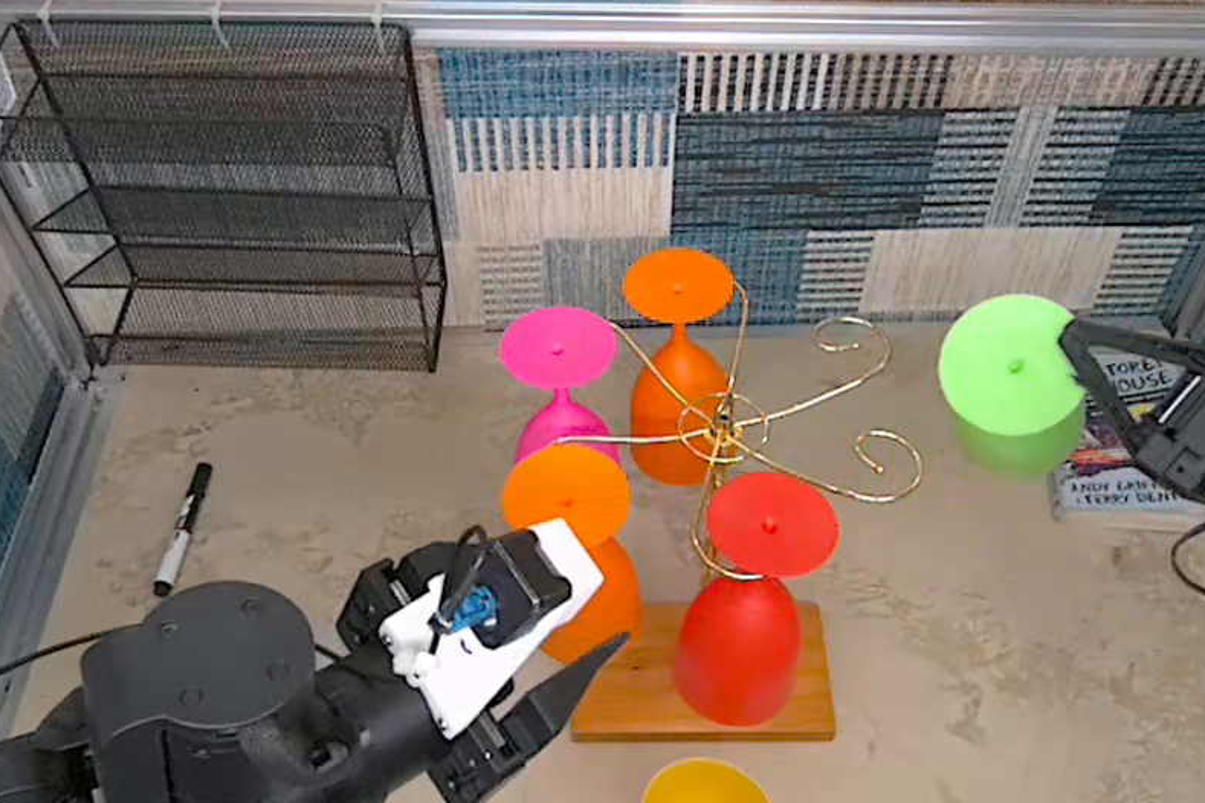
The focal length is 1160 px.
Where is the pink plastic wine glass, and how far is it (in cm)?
(561, 350), 75.4 cm
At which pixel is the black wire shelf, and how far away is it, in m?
(196, 194), 1.129 m
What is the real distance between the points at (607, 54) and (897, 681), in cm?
60.2
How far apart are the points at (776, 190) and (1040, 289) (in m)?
0.328
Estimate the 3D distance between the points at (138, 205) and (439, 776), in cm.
82.8
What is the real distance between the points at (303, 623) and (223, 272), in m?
0.893
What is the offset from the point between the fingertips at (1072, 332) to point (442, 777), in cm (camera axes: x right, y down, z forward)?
-31.1, 19.9, -10.7
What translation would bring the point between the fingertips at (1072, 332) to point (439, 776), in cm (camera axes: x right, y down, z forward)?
-31.3, 19.9, -10.5
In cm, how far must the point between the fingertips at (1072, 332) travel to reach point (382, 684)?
39.1
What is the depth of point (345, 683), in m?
0.452
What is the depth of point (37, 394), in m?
1.199
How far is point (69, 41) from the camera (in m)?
0.949
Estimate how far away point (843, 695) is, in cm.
96.7
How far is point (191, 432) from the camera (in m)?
1.159
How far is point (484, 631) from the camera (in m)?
0.405
